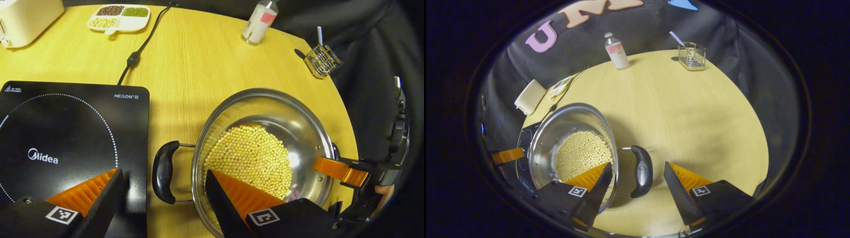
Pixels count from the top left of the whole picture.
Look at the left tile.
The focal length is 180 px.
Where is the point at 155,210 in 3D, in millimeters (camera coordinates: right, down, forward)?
(-66, 145, 200)

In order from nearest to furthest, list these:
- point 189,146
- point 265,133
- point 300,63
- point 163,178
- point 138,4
1. point 163,178
2. point 189,146
3. point 265,133
4. point 138,4
5. point 300,63

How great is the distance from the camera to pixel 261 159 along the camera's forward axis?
278 millimetres

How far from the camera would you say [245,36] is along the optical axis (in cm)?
45.0

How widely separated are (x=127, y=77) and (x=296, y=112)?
1.022 ft

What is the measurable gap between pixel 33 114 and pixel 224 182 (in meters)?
0.25

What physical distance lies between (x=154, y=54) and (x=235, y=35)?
26.9 cm

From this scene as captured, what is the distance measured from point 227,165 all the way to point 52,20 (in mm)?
592

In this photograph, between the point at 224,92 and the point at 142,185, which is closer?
the point at 142,185

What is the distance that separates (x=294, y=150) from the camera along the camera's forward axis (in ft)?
0.97

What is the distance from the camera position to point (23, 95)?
13.6 cm

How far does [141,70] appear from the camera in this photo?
0.30 meters

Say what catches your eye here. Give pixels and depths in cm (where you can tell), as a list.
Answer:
- steel pot (300, 119): 28.7 cm
- small bottle (260, 18): 37.8 cm
- round table (199, 59): 36.1 cm
- white toaster (27, 10)
- black induction cooktop (57, 141): 14.3 cm
- wire basket (322, 59)

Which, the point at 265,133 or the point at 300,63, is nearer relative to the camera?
the point at 265,133

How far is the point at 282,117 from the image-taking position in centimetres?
29.4

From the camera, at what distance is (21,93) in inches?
5.32

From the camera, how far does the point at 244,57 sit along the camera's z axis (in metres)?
0.42

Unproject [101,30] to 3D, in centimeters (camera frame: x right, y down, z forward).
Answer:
(-25.0, -23.8, 29.9)
